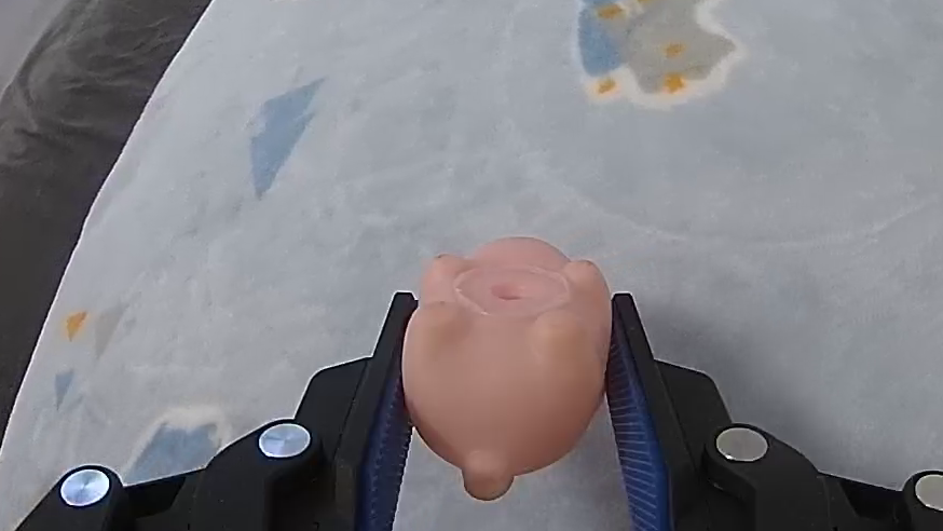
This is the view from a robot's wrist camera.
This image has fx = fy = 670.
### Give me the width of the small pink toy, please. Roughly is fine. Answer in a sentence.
The real width of the small pink toy is roughly 1 in.

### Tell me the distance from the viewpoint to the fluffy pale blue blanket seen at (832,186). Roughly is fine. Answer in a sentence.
From the viewpoint of this photo, the fluffy pale blue blanket is 6 in away.

